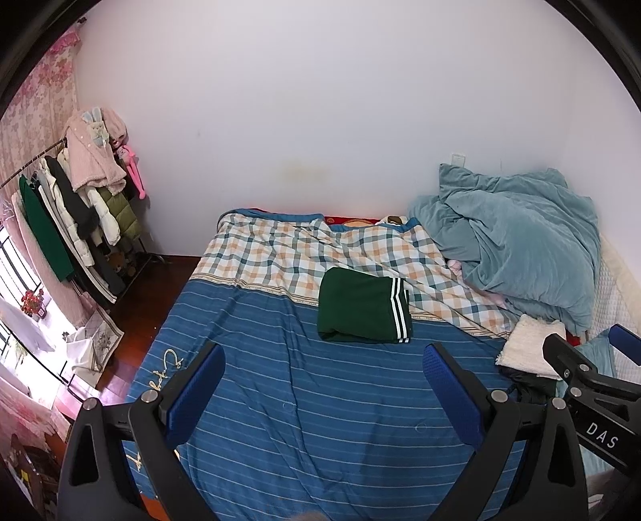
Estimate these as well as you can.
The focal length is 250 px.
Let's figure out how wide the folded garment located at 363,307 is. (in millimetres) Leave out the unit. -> 313
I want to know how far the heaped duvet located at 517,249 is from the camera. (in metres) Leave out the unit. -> 0.639
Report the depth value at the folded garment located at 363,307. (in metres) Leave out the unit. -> 0.814
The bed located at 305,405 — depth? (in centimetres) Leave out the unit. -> 61.0
